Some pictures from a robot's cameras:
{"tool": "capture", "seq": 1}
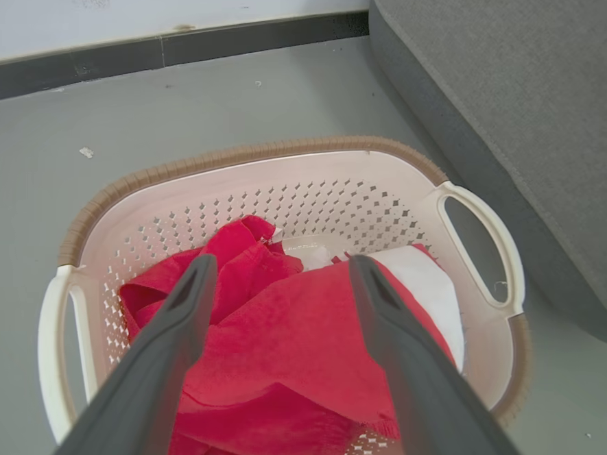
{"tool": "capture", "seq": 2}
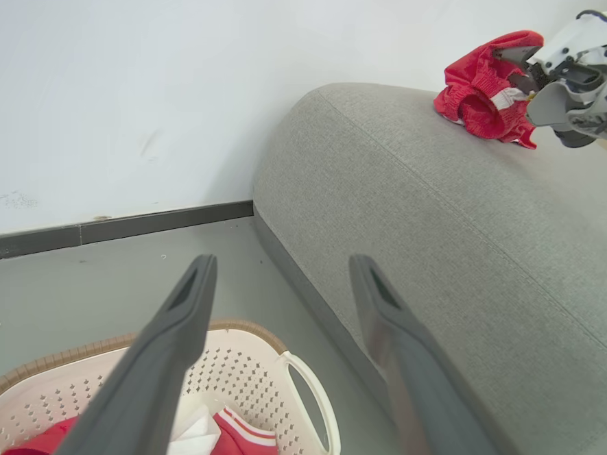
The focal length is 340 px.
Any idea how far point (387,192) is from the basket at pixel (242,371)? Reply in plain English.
Point (387,192) and the basket at pixel (242,371) sit about 27.0 cm from each other.
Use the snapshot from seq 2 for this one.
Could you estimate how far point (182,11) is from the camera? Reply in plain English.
Point (182,11) appears at a camera distance of 37.5 cm.
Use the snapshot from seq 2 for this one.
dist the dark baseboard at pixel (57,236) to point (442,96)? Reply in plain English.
The distance separating the dark baseboard at pixel (57,236) and point (442,96) is roughly 60.0 cm.
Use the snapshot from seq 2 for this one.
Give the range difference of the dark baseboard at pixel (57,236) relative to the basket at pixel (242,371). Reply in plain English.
The camera's distance to the dark baseboard at pixel (57,236) is greater than its distance to the basket at pixel (242,371) by 9.5 cm.
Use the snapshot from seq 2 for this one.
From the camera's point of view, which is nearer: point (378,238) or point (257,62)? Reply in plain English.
From the camera's viewpoint, the closer of point (378,238) and point (257,62) is point (378,238).
